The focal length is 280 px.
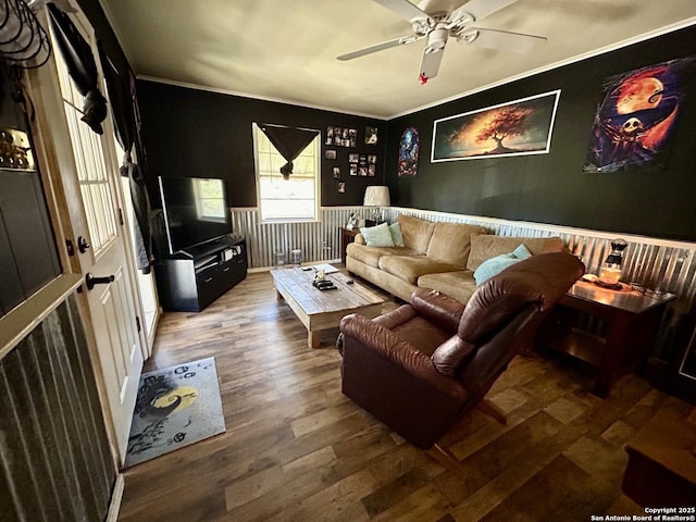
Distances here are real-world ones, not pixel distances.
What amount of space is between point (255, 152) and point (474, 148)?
10.1 ft

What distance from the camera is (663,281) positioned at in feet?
7.14

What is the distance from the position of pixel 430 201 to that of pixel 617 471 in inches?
142

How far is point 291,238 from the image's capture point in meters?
4.70

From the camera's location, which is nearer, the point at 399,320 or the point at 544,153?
the point at 399,320

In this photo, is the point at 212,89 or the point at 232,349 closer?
the point at 232,349

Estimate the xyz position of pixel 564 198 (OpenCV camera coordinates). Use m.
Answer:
(2.16, -0.62, 2.82)

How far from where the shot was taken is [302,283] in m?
2.90

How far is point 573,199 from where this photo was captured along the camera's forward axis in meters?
2.76

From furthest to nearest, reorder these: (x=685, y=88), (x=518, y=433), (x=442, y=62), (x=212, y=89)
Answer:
(x=212, y=89), (x=442, y=62), (x=685, y=88), (x=518, y=433)

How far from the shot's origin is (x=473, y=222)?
12.2ft

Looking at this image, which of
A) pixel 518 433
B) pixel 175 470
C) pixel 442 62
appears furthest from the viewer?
pixel 442 62

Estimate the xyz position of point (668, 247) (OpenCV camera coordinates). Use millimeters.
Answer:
(2425, -103, 2146)

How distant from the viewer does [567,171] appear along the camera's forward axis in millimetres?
2783

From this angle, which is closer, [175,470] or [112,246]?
[175,470]

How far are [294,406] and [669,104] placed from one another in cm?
350

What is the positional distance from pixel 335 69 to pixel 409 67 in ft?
2.52

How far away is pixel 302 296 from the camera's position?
2.60 metres

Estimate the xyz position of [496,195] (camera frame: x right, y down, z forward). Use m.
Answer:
(1.82, -0.80, 3.47)

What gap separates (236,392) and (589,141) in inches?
143

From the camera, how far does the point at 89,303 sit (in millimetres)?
1233

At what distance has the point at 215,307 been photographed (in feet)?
10.6

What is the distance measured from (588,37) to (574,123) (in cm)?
68
